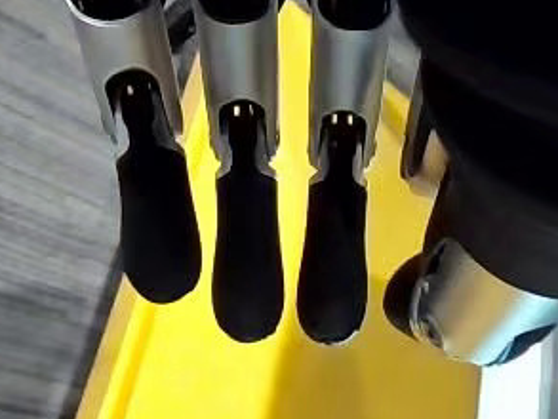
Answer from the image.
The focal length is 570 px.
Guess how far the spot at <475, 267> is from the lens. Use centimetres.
10 centimeters
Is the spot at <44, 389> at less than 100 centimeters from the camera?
yes
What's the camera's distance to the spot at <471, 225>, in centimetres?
9 centimeters
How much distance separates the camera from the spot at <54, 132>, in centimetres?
65 centimeters
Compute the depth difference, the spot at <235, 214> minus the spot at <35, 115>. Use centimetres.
-50 centimeters
